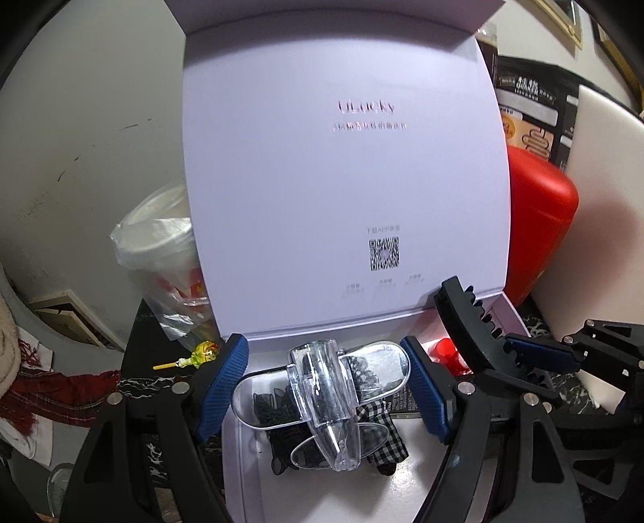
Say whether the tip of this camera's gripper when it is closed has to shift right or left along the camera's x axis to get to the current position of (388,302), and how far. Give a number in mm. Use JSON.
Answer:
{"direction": "right", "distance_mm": 44}

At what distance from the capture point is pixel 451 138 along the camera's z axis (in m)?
0.127

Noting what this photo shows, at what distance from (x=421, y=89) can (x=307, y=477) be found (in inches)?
10.84

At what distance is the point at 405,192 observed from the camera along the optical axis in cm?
13.6

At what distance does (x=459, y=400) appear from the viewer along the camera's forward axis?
6.7 centimetres

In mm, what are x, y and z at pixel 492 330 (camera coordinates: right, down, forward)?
(103, 35, 120)

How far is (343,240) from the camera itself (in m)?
0.142

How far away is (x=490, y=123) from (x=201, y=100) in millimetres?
196

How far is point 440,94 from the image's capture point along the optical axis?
118 mm

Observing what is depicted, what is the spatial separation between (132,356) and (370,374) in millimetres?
265

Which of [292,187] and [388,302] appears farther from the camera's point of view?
[388,302]

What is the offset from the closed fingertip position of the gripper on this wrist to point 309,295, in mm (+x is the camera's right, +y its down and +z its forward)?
(-7, -20, 20)

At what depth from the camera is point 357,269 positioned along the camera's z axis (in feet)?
0.486

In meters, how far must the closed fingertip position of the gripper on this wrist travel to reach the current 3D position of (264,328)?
0.044

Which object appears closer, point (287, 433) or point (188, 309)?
point (287, 433)

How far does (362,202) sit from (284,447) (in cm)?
16.2

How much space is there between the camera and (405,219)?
14.1 centimetres

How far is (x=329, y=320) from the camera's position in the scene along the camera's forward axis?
157 millimetres

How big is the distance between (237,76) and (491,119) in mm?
177

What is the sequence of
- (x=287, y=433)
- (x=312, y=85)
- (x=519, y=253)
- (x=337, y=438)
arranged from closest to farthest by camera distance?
1. (x=337, y=438)
2. (x=312, y=85)
3. (x=287, y=433)
4. (x=519, y=253)

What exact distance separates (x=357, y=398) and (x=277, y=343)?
86mm

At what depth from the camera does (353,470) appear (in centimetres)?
13.5

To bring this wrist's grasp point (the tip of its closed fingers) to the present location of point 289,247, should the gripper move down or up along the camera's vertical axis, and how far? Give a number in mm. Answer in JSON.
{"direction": "up", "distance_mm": 49}

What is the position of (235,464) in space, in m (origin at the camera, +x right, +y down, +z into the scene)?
(-0.051, 0.115, 0.108)

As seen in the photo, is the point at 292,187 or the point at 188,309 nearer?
the point at 292,187

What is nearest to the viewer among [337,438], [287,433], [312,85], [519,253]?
[337,438]

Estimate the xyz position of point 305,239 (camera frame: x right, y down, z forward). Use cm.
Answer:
(-0.9, -1.9, 14.0)
